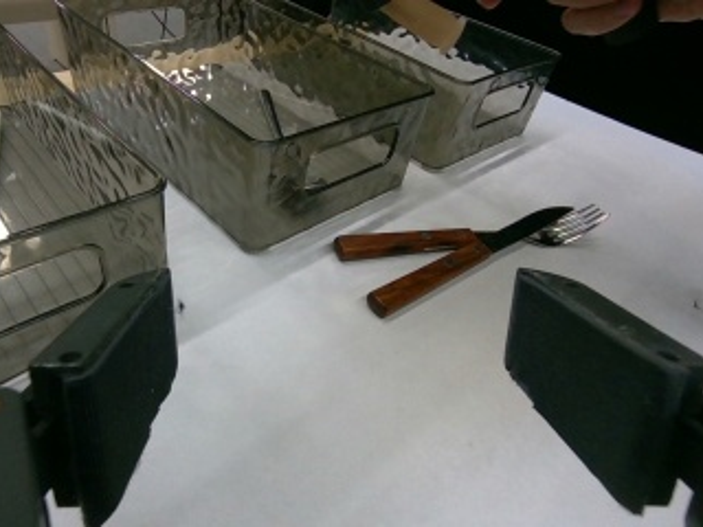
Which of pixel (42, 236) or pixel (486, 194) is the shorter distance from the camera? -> Pixel (42, 236)
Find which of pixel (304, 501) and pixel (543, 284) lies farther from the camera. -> Pixel (304, 501)
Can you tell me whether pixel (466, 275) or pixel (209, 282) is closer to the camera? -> Pixel (209, 282)
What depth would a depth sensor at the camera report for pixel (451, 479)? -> Around 20.8 centimeters
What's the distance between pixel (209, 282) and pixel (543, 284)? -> Around 20.7 centimeters
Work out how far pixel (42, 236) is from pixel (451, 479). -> Around 19.2 centimeters
